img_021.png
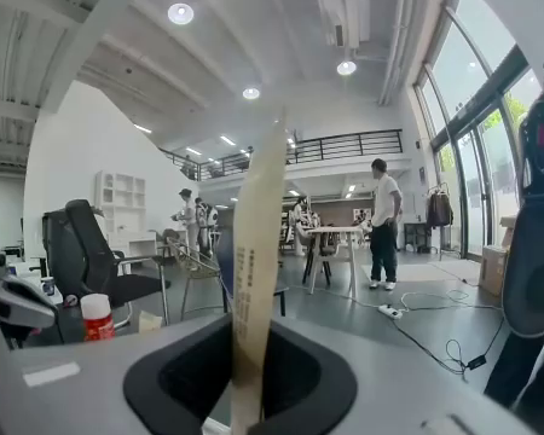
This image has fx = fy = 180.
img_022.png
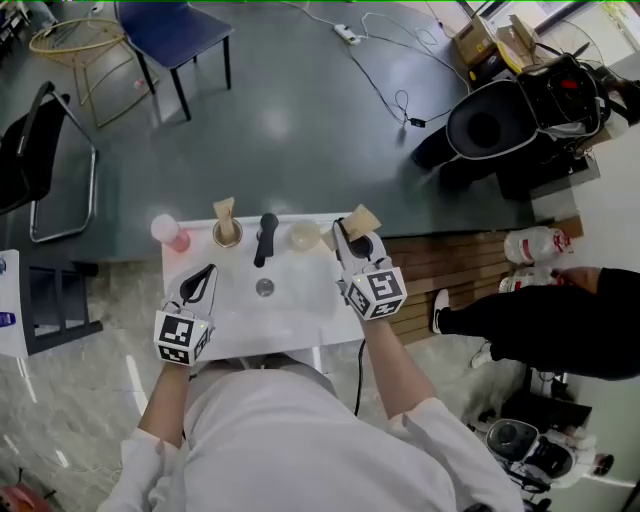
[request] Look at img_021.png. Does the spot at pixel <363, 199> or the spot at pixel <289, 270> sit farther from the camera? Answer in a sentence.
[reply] I'd go with the spot at pixel <363, 199>.
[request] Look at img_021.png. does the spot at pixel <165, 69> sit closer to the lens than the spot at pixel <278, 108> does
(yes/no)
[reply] Yes
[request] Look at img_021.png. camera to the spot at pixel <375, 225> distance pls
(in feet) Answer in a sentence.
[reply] I'd say 7.0ft.
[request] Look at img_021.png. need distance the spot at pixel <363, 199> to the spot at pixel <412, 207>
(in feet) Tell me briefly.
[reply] 12.2ft or so.
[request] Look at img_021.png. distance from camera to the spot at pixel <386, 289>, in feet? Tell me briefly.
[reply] Somewhere near 6.6ft.
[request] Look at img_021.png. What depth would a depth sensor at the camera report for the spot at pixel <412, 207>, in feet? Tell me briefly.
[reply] Approximately 15.7ft.
